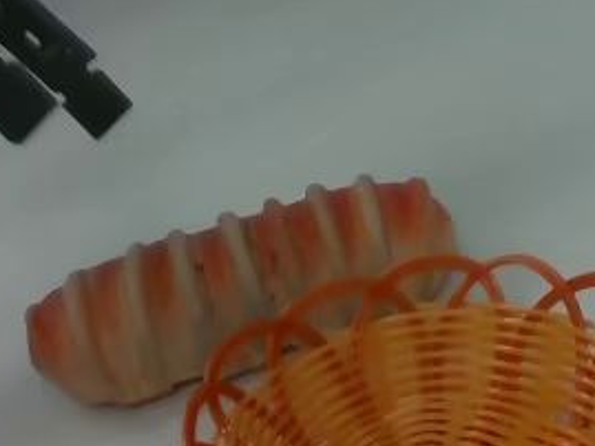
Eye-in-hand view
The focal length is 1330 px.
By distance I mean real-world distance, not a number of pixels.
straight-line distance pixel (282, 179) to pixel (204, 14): 264 millimeters
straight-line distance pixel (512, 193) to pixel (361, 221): 98 millimeters
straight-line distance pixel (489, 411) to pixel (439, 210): 95 millimeters
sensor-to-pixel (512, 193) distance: 509 millimeters
